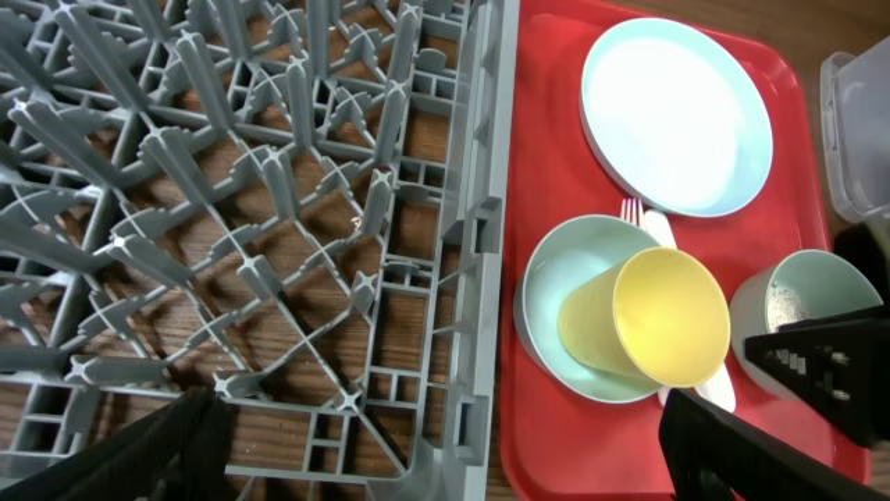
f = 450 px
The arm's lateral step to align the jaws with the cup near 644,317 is 13 cm to the right.
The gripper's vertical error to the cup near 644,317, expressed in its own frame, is 9 cm down.
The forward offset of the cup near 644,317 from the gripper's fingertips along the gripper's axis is 17 cm.
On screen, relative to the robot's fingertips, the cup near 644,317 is higher.
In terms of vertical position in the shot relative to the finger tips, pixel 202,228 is further up.
